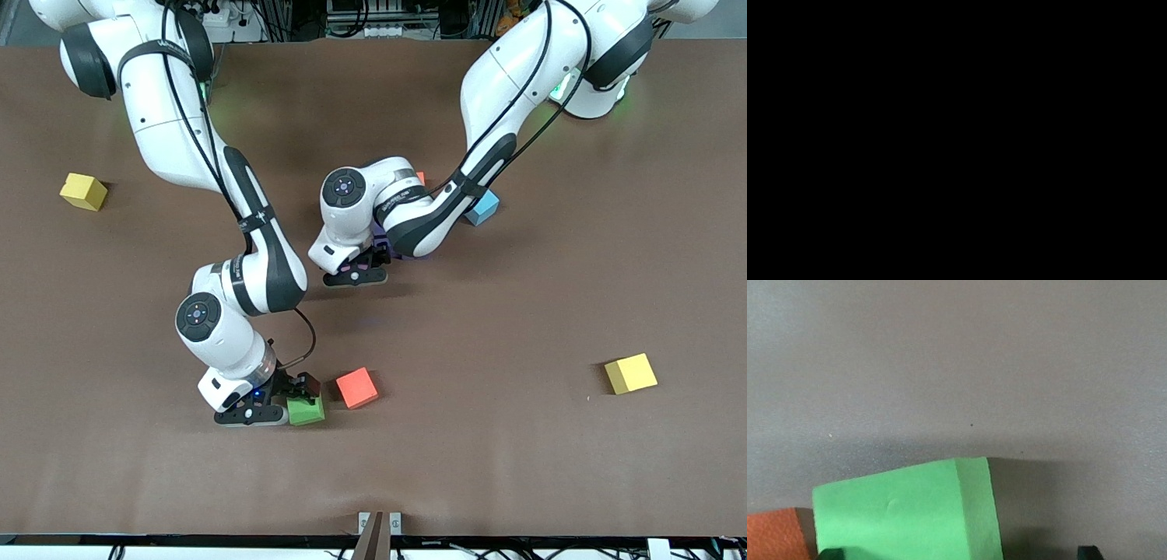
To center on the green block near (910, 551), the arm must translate left.
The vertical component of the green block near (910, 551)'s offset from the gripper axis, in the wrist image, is 1.2 centimetres up.
